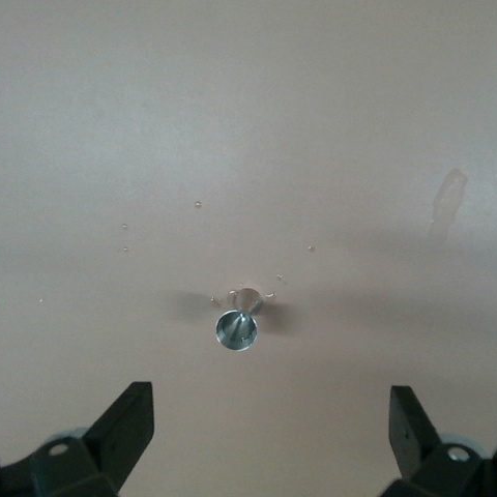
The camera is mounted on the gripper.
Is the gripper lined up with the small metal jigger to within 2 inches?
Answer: No.
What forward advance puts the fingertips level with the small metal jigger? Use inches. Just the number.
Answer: 11.6
